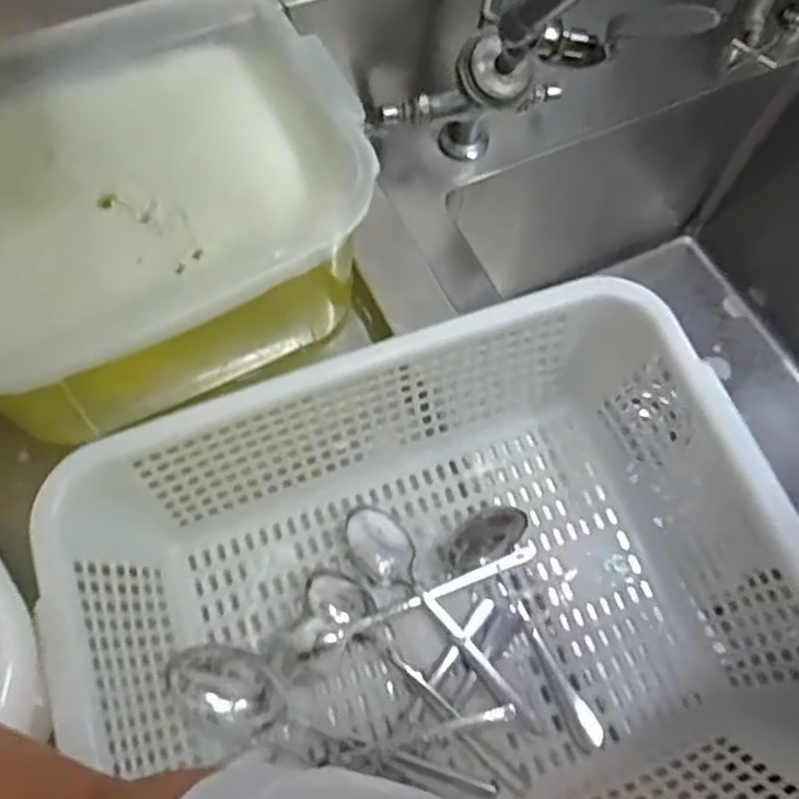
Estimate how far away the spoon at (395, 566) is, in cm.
52.5
